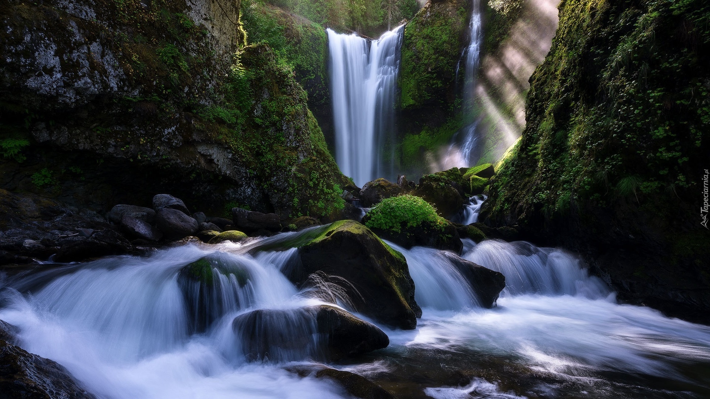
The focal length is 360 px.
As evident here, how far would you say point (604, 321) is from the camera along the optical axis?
6.37 meters

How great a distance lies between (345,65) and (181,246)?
737 inches

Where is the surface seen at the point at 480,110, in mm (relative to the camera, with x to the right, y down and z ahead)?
(7772, -5522, 22047)

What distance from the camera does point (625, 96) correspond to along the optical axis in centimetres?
667

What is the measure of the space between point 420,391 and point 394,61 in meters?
23.5

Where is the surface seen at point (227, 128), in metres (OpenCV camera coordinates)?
(-3.79, -2.13, 10.56)

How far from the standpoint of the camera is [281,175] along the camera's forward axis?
1085 centimetres

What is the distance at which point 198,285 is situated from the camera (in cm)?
488

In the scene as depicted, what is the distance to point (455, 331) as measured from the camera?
18.3ft

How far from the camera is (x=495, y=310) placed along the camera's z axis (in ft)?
22.4

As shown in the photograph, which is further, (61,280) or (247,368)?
(61,280)

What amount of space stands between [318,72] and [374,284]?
19.8m

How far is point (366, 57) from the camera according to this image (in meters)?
23.9

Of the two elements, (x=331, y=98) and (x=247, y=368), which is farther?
(x=331, y=98)

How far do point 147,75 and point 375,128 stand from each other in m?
16.2

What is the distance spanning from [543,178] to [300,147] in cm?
717

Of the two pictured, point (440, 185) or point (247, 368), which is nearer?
point (247, 368)

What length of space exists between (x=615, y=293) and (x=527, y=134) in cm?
545

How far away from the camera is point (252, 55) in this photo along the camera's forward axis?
39.1ft

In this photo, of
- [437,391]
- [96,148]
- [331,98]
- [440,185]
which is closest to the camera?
[437,391]

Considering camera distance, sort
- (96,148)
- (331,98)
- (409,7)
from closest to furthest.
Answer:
(96,148), (331,98), (409,7)

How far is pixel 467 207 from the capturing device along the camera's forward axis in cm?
1397

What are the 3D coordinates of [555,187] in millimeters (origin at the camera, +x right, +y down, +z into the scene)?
(4921, -295, 8711)
